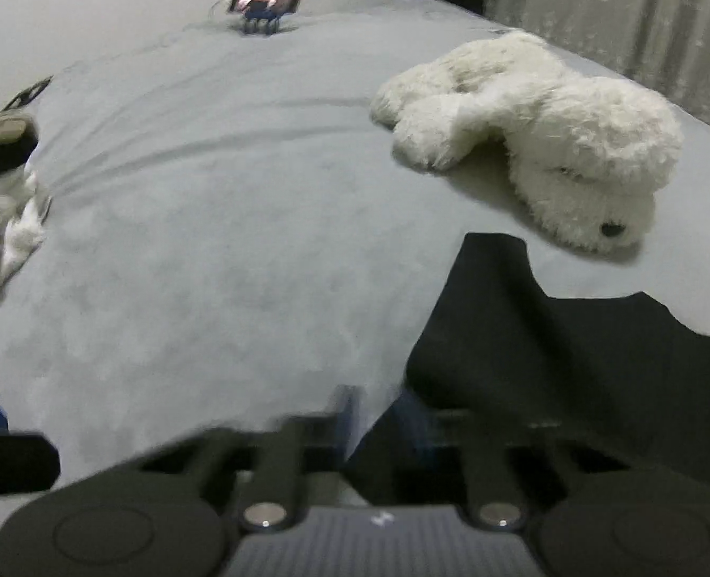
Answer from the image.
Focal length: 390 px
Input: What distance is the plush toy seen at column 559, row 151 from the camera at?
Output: Estimated at 212 millimetres.
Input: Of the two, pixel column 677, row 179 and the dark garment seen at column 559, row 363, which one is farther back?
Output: Probably pixel column 677, row 179.
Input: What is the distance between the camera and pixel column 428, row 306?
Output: 196 millimetres.
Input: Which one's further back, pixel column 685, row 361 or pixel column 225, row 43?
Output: Pixel column 225, row 43 is the farther one.
